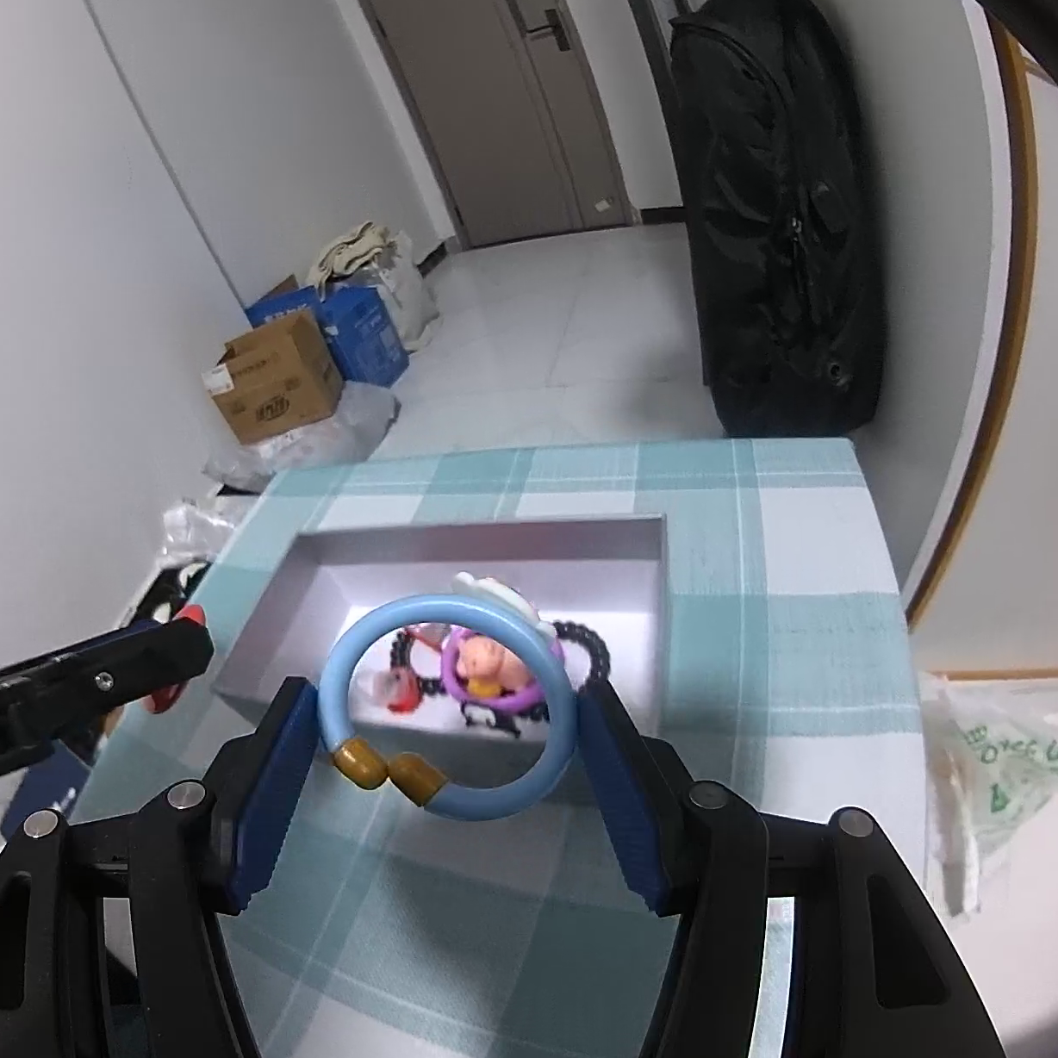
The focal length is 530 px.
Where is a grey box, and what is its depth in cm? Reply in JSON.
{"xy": [598, 572], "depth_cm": 22.5}
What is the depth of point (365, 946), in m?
0.167
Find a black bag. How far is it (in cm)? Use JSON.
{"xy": [770, 265], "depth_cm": 30.4}
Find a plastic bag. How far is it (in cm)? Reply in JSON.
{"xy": [368, 409], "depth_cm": 122.3}
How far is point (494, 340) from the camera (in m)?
1.472
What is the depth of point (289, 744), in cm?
9.3
